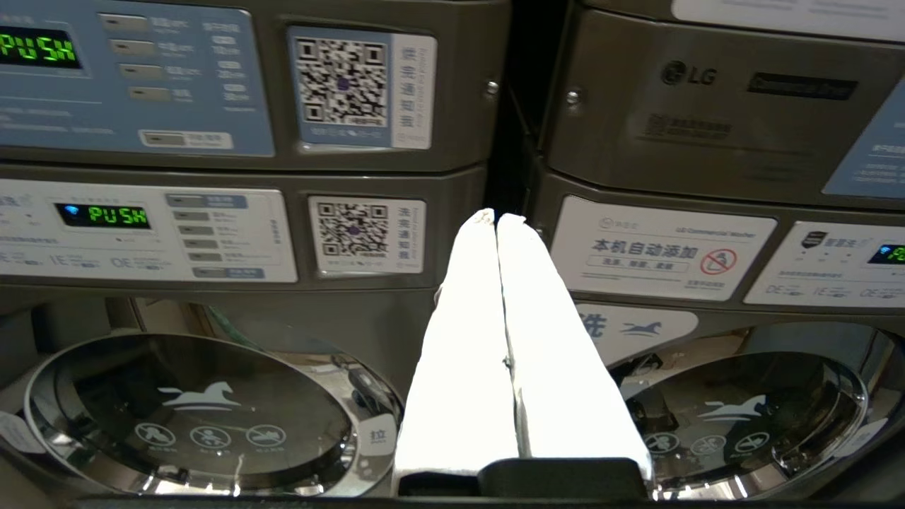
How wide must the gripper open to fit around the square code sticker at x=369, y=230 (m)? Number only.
0.100
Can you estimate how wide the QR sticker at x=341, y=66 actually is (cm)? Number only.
6.2
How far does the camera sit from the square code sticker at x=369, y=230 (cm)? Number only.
42.7
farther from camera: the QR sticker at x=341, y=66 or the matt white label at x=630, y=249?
matt white label
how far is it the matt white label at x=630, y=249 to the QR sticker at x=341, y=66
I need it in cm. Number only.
29.8
